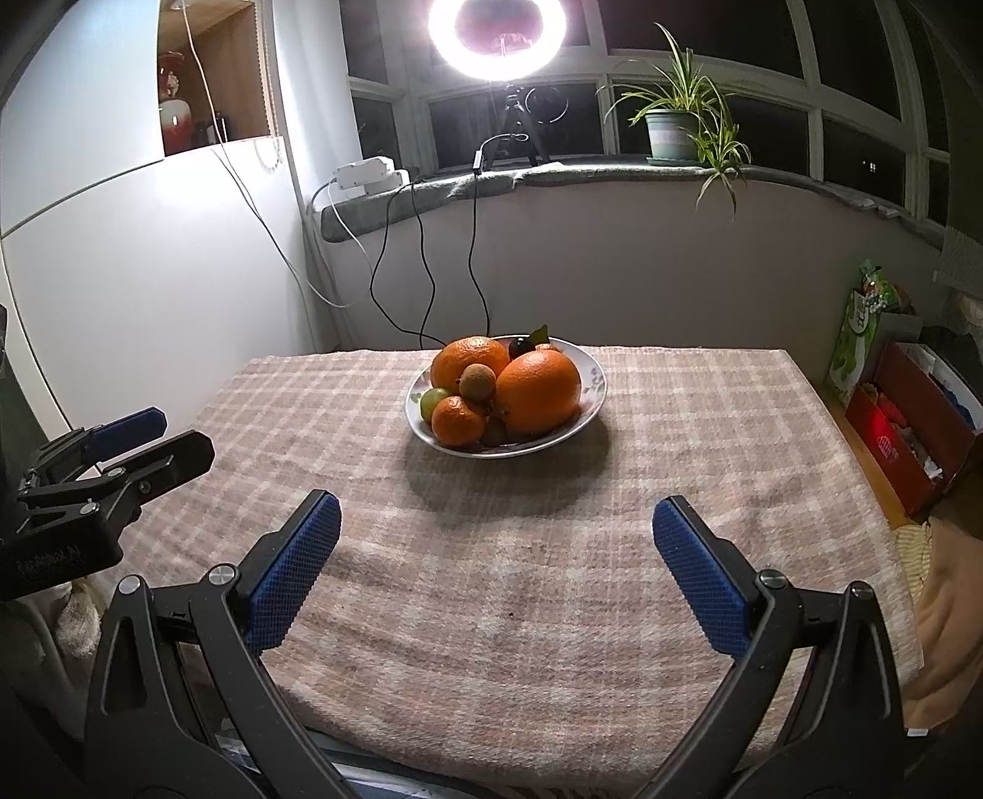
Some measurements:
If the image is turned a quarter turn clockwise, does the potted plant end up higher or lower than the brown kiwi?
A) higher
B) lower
B) lower
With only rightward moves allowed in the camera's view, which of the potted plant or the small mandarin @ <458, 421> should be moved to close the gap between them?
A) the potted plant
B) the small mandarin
B) the small mandarin
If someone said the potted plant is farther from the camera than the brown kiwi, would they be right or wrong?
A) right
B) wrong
A) right
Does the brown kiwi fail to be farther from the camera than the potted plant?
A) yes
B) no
A) yes
